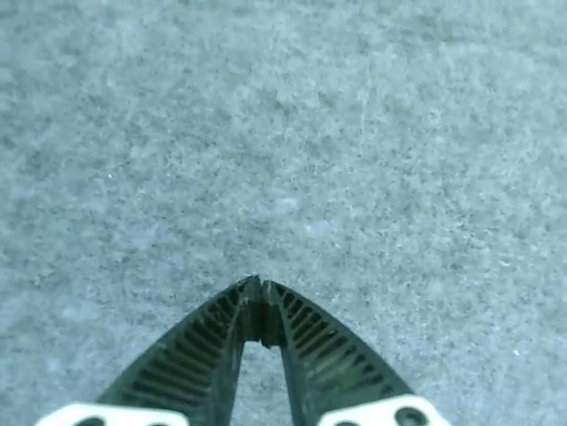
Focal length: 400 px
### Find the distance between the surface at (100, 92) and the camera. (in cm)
14.2 cm.

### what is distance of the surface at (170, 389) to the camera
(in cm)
8.2 cm.

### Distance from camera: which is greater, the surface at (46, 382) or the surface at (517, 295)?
The surface at (517, 295).

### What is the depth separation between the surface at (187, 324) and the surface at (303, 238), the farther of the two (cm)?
4.4 cm.

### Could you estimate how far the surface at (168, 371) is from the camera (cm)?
8.7 cm.

